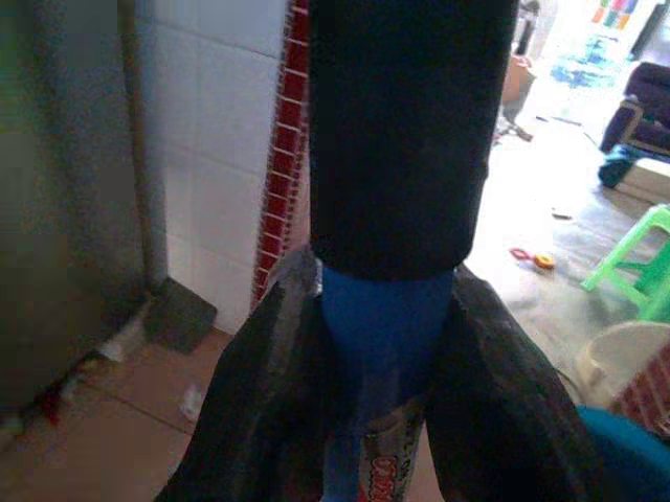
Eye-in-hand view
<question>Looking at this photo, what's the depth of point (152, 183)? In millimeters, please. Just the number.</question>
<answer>964</answer>
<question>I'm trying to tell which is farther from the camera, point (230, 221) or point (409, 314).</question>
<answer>point (230, 221)</answer>
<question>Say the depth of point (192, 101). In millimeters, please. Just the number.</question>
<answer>850</answer>
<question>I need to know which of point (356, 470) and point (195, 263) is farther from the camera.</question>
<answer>point (195, 263)</answer>
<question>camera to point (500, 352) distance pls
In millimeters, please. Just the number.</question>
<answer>62</answer>
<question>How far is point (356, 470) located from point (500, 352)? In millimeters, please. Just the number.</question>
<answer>42</answer>
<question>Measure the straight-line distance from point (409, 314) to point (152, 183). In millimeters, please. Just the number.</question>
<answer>1014</answer>
